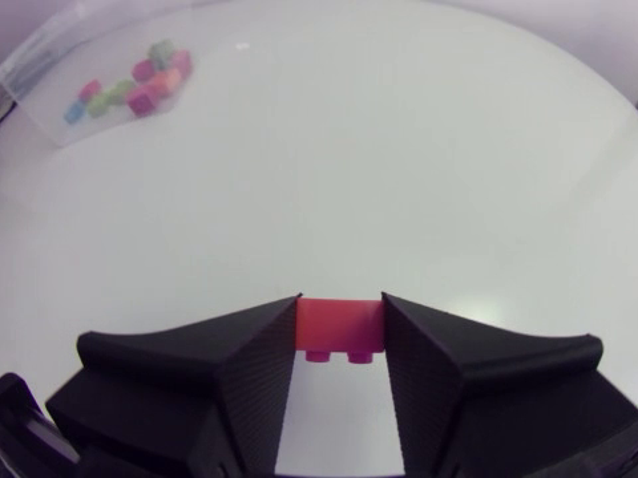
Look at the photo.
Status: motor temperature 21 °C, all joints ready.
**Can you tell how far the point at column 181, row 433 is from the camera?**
3.2 cm.

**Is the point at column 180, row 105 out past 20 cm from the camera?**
Yep.

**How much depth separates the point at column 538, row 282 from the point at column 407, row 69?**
12.9 cm.

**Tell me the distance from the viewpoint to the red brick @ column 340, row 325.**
11.2 cm.

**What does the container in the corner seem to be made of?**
It seems to be made of clear plastic.

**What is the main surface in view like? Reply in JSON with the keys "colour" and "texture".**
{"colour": "white", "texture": "smooth"}

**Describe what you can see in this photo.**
Two dark gripper fingers reach in from the bottom of the view, with a small red block between their tips. Below them is a pale, smooth surface, and a see-through container with several small colourful pieces sits in the upper left.

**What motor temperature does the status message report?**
The status message reports a motor temperature of 21 °C.

